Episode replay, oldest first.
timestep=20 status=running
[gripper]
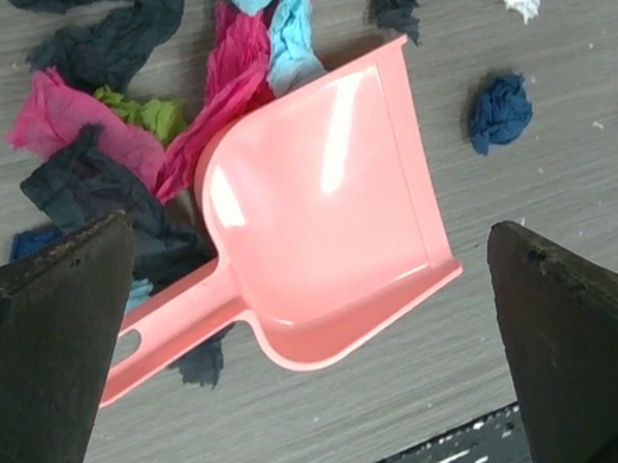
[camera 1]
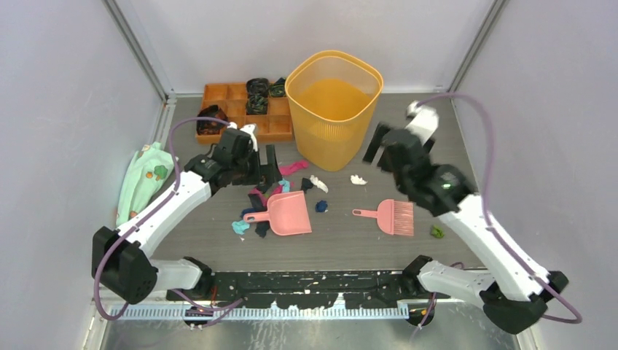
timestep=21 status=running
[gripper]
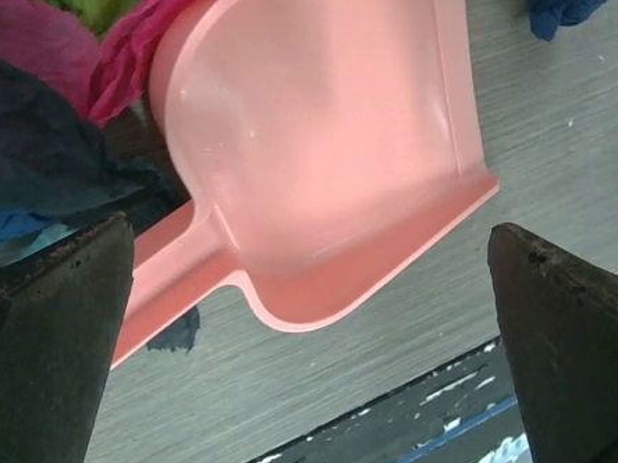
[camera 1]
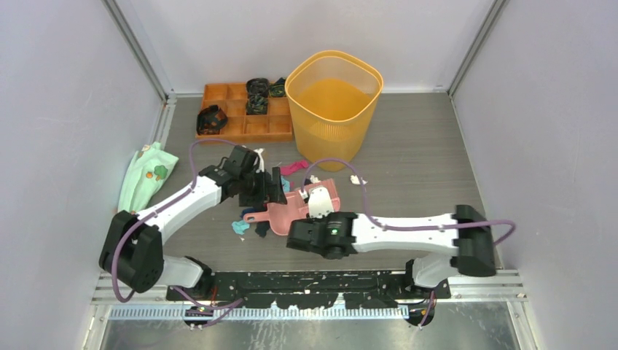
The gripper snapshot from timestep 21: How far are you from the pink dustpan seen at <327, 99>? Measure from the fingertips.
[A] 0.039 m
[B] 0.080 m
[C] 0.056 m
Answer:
B
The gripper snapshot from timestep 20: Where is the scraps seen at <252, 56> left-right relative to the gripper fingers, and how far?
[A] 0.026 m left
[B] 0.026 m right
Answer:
A
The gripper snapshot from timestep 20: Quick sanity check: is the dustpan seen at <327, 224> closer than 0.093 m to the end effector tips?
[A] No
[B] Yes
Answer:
A
